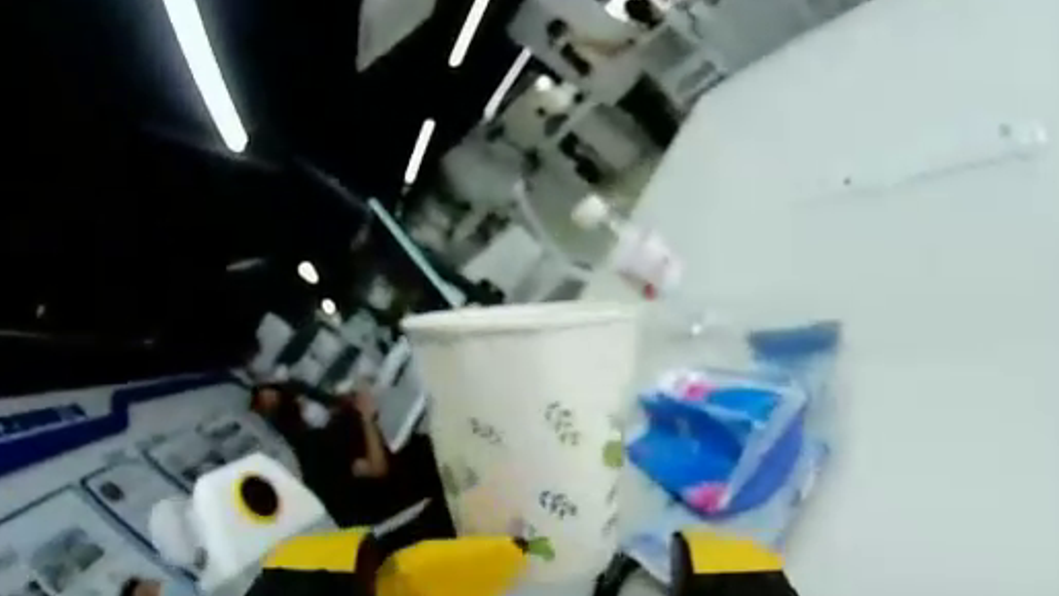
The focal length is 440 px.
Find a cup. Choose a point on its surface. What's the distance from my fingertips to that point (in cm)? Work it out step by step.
Where the fingertips would meet: at (550, 516), depth ≈ 12.8 cm
Cup: at (527, 381), depth ≈ 9.8 cm
Forward = object depth - fingertip depth = 9.8 - 12.8 = -3.0 cm
Right of the fingertips ≈ -0.8 cm
Down from the fingertips ≈ -4.6 cm
Total distance = sqrt(forward^2 + right^2 + down^2) = sqrt((-3.0)^2 + (-0.8)^2 + (-4.6)^2) = 5.5 cm
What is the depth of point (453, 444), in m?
0.11
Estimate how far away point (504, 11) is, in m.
3.73
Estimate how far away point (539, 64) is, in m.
3.98
